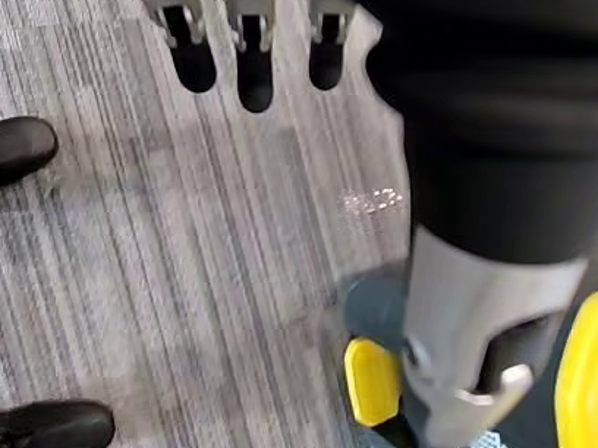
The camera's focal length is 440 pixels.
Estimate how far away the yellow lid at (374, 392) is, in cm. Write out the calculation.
Real span ≈ 12.2 cm
Opposite edges: (367, 338), (379, 424)
Apparent span = √((379 - 367)² + (424 - 338)²) = 87 px
Distance from the camera = focal length × real span / apparent span = 440 × 12.2 / 87 = 61.7 cm
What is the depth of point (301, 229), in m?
0.66
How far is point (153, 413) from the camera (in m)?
0.57
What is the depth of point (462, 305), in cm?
9.2
